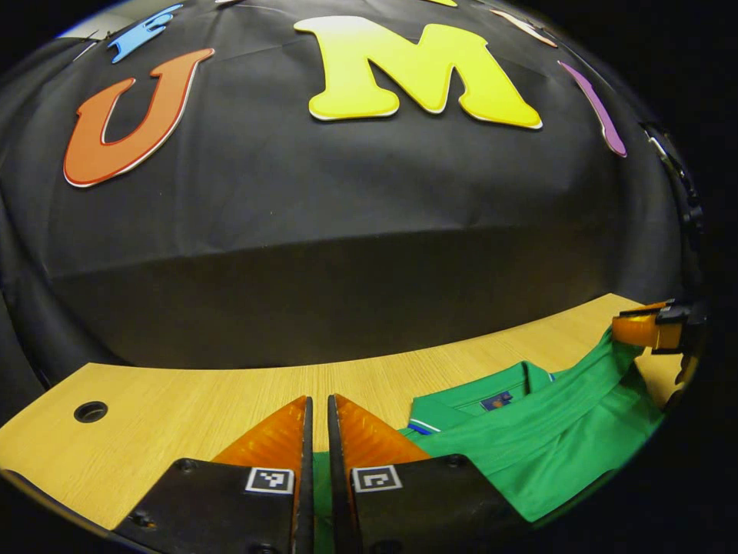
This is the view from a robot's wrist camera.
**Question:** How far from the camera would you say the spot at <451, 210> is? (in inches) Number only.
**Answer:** 10.2

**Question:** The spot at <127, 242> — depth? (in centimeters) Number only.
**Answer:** 18.6

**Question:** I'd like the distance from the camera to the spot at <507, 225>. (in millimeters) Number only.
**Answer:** 282

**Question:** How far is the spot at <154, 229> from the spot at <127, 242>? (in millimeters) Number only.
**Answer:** 50

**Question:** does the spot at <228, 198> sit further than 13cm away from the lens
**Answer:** yes

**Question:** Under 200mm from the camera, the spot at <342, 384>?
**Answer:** no

